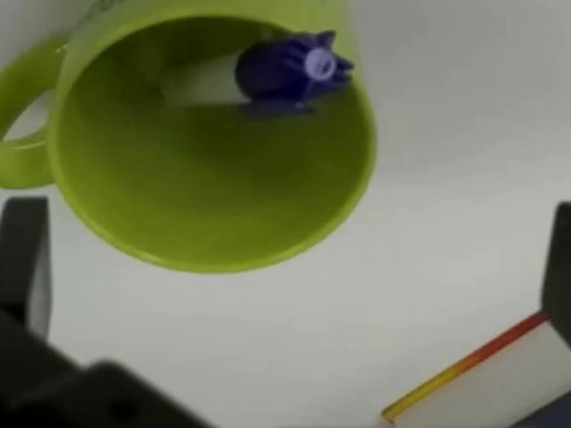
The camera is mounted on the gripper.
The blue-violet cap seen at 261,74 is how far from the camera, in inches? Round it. 9 in.
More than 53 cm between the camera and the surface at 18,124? No.
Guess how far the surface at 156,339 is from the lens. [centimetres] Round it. 44 cm.
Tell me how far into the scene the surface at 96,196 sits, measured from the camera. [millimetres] 263 mm.
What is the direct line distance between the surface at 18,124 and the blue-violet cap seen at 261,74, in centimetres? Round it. 13 cm.
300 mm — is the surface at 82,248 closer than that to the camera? No.
